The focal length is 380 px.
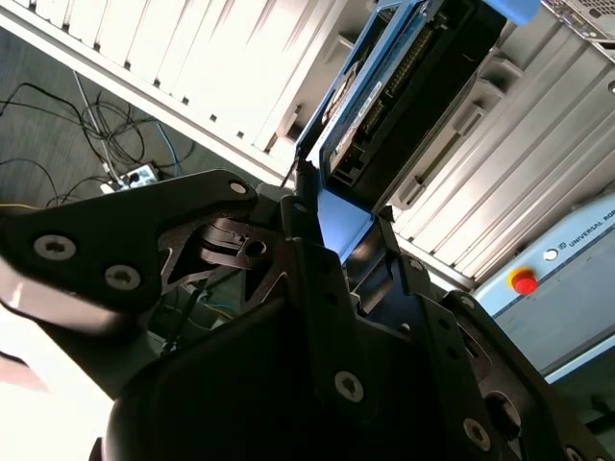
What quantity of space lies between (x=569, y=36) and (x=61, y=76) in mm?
1483

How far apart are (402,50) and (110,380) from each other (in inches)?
4.80

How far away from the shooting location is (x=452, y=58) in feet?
0.394

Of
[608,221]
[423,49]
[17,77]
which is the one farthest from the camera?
[17,77]

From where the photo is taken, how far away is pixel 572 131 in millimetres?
461

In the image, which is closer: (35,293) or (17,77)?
(35,293)

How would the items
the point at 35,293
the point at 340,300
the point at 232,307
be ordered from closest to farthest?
the point at 35,293 → the point at 340,300 → the point at 232,307

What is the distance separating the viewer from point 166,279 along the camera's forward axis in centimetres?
9.5

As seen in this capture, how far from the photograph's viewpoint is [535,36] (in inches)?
16.39

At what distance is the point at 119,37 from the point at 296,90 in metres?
0.220

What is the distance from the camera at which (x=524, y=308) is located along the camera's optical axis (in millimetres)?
546

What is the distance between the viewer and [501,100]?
0.451 m

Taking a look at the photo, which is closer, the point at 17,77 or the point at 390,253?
the point at 390,253

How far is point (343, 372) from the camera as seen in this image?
69 millimetres

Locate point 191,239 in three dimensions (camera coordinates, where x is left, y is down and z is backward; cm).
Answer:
(3.1, 0.3, -10.2)

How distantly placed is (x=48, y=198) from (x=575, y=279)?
176.6cm

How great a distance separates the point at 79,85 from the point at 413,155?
1.525 meters

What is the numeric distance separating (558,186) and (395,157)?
474 millimetres

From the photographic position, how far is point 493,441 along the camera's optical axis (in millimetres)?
71

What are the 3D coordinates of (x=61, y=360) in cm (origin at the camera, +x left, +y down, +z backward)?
(4.1, 2.2, -6.3)

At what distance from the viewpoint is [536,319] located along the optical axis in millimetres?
555

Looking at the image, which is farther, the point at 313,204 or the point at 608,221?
the point at 608,221

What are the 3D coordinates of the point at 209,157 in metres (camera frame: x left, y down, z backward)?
(0.359, -0.262, -1.408)
